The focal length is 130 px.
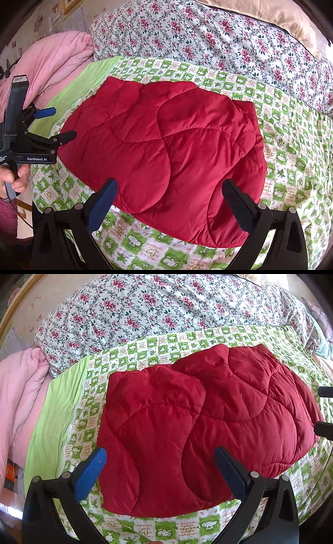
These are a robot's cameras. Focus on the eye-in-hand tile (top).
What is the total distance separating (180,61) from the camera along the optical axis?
0.461m

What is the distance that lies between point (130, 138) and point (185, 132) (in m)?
0.089

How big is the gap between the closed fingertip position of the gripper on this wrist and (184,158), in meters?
0.053

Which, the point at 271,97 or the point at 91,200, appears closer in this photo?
the point at 91,200

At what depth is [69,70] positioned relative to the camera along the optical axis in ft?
1.722

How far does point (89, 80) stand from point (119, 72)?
0.220 metres

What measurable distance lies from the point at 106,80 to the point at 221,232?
1.571 ft

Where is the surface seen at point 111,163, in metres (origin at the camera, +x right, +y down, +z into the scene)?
(-0.091, 0.032, 0.186)

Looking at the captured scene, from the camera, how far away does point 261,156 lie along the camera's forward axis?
175 mm

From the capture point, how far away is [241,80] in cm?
38.2

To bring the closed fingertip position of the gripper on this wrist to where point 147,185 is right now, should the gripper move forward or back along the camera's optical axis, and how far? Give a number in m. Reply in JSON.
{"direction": "forward", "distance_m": 0.038}

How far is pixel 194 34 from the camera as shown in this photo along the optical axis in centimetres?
35.1

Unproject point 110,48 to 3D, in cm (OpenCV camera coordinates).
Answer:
(-33.3, -53.1, 52.3)

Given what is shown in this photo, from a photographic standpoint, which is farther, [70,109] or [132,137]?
[70,109]

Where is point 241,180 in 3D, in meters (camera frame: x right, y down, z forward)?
(0.104, 0.054, 0.157)

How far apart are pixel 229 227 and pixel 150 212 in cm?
11.0

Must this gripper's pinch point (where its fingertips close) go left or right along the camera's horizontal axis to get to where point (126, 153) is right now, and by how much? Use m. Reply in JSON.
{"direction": "left", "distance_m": 0.067}

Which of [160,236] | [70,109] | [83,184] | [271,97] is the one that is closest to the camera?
[160,236]

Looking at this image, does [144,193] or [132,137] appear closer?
[144,193]

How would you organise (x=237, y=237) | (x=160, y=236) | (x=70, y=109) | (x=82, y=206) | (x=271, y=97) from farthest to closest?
(x=70, y=109)
(x=271, y=97)
(x=160, y=236)
(x=237, y=237)
(x=82, y=206)

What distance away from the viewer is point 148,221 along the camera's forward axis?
156 millimetres

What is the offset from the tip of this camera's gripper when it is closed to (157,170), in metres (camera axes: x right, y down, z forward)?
(-0.016, 0.002, 0.043)

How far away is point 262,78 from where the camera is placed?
0.354m

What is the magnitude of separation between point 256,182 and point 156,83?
0.299m

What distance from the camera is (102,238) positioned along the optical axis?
0.183m

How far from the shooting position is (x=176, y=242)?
16.9 centimetres

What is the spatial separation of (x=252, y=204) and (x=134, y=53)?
2.362ft
